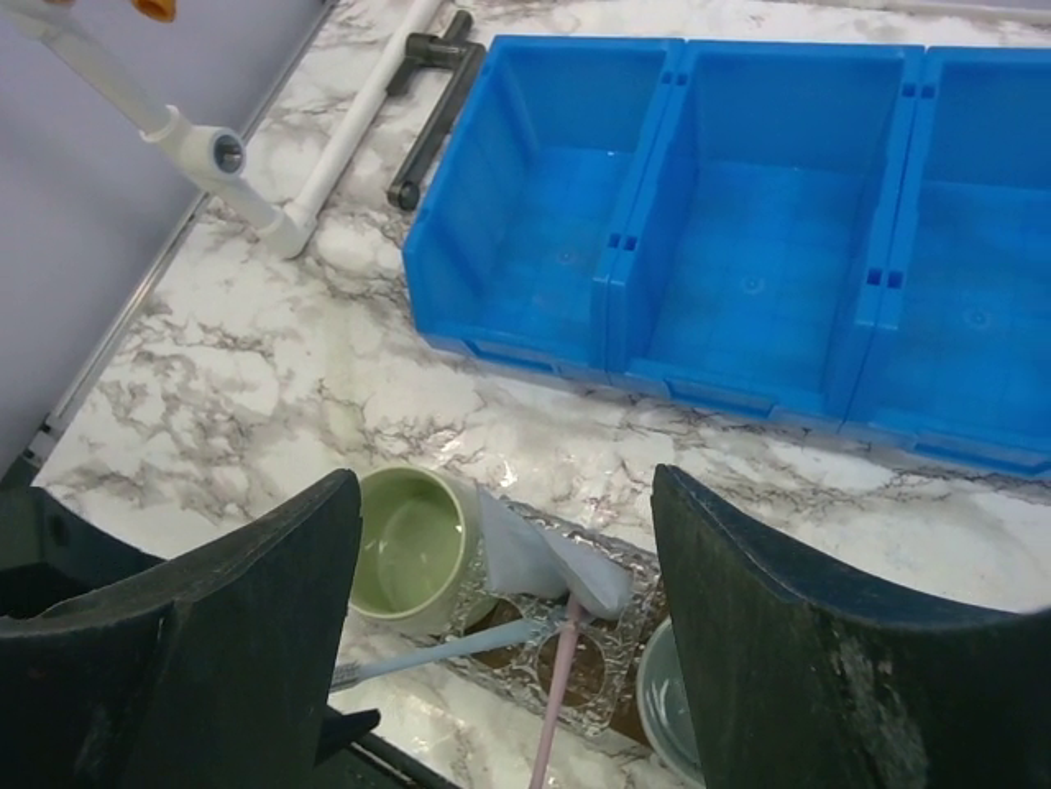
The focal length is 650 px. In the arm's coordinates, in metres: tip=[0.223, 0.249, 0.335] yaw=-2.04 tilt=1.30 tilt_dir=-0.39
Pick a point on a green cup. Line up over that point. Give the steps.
Green cup: pixel (417, 510)
Going straight down, the gripper lands at: (617, 588)
Offset right in the picture: about -0.154 m
Offset up in the picture: about 0.073 m
Picture right, in the arm's axes = (cos(yaw), sin(yaw)) = (cos(-2.04), sin(-2.04)) = (-0.452, -0.892)
Picture up, in the arm's axes = (-sin(yaw), cos(yaw)) = (0.892, -0.452)
Move = offset right * picture right + offset up * picture up = -0.154 * (-0.452, -0.892) + 0.073 * (0.892, -0.452) = (0.135, 0.104) m
Goal = tip + move = (0.223, 0.249) + (0.135, 0.104) = (0.358, 0.353) m
Distance to move = sqrt(0.135^2 + 0.104^2) = 0.170 m
Lined up already (within 0.02 m)? 0.170 >= 0.02, so no
